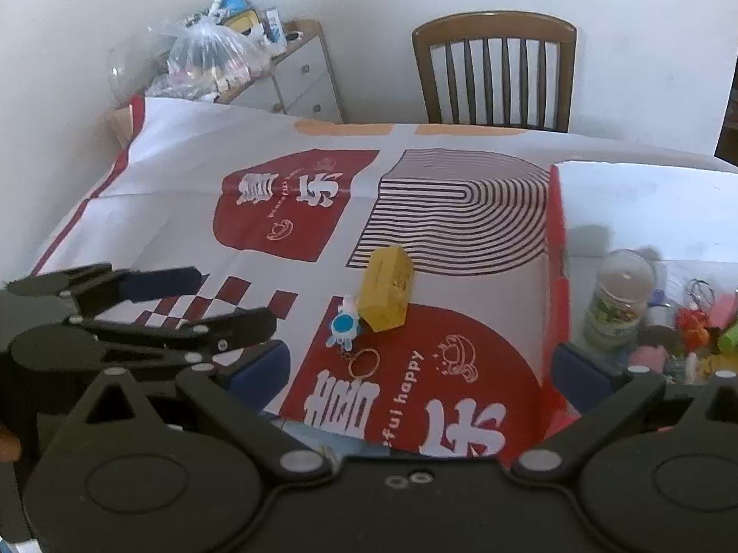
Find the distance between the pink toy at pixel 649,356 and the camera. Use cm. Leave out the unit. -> 26
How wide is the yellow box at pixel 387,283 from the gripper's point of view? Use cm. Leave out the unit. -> 4
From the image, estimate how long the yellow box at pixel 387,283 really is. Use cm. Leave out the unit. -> 8
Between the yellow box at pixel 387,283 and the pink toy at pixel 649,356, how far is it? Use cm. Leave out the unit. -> 22
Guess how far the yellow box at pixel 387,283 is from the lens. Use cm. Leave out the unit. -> 34
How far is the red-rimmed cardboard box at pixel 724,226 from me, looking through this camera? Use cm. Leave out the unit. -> 31
